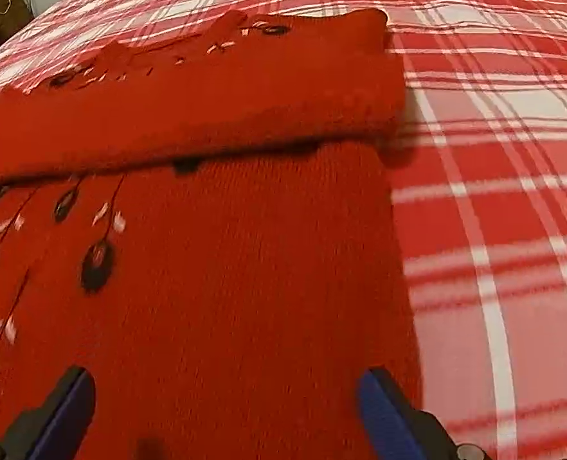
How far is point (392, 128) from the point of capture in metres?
0.194

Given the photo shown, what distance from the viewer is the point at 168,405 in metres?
0.130

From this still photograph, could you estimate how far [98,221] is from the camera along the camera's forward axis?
0.669 ft

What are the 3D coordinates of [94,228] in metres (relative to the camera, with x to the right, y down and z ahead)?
(-0.104, -0.002, 0.201)

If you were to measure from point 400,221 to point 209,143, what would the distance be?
11.1 centimetres

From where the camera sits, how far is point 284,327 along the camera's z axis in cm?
14.4

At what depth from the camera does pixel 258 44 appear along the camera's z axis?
301 millimetres

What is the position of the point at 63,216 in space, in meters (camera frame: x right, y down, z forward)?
(-0.133, -0.011, 0.215)

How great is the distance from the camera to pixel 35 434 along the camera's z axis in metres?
0.065

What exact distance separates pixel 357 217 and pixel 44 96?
36.2 centimetres

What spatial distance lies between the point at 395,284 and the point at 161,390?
0.098 m

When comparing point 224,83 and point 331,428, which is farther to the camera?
point 224,83

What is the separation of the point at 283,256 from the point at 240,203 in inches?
1.57

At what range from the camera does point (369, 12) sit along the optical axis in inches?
11.78

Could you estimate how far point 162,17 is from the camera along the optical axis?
1.500ft

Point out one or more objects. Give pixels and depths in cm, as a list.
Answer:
- red-and-white plaid bed (541, 182): 17.5 cm
- red knitted sweater (193, 298): 15.9 cm

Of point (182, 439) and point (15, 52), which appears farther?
point (15, 52)

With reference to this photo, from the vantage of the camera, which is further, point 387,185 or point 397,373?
point 387,185
